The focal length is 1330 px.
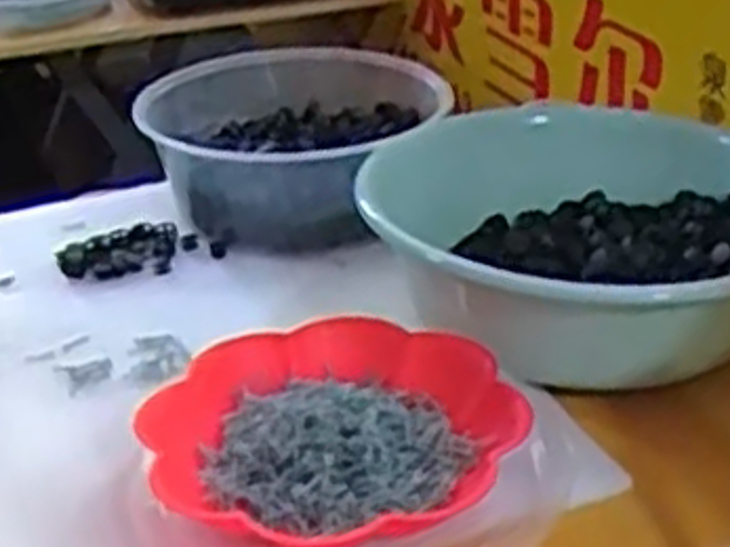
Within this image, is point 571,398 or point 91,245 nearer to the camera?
point 571,398

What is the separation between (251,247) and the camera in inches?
38.08

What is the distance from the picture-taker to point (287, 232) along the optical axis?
3.147 feet

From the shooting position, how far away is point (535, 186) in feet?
3.071

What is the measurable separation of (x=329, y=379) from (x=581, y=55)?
18.94 inches

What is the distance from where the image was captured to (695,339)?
76.7cm

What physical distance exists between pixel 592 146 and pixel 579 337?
215 millimetres

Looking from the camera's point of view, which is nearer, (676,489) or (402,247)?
(676,489)

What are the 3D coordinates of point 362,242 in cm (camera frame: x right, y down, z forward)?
(-0.1, -2.2, 96.9)

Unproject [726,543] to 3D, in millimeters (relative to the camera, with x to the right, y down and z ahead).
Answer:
(188, 141, 685)

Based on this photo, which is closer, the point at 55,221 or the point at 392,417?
the point at 392,417

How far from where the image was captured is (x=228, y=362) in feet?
2.562

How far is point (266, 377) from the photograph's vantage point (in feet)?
2.555

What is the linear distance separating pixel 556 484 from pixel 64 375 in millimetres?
328

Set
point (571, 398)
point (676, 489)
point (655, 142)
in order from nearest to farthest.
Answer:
point (676, 489), point (571, 398), point (655, 142)

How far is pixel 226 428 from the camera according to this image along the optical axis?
74.4 cm

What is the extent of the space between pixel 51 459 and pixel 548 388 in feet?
0.973

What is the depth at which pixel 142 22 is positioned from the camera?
4.366 ft

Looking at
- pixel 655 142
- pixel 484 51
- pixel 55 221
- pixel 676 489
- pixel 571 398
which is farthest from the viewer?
pixel 484 51

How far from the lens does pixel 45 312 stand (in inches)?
35.84

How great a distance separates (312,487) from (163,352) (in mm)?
198

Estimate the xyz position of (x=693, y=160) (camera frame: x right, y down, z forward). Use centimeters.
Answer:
(23.1, -7.9, 92.3)

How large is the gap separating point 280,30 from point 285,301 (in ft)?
1.876
